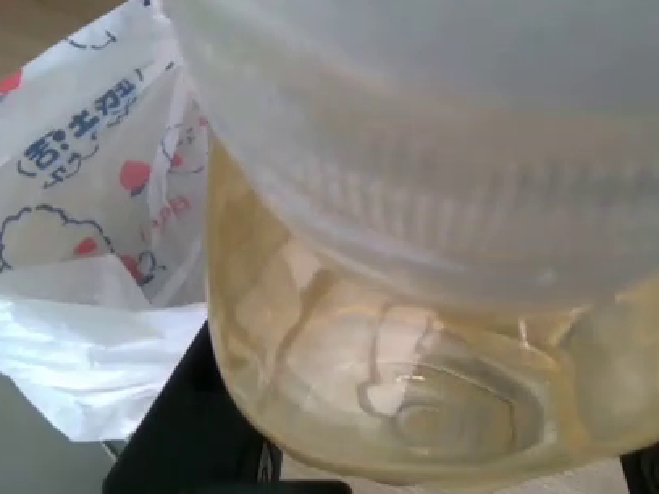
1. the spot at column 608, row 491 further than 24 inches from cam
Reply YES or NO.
NO
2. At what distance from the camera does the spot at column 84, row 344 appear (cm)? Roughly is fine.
I'd estimate 28 centimeters.
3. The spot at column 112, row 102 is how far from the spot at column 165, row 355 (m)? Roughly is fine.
That's roughly 0.21 meters.
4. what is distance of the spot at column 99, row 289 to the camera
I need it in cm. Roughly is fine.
Close to 37 centimeters.
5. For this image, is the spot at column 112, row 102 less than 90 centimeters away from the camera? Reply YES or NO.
YES
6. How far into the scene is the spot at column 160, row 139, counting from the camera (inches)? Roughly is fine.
About 18 inches.
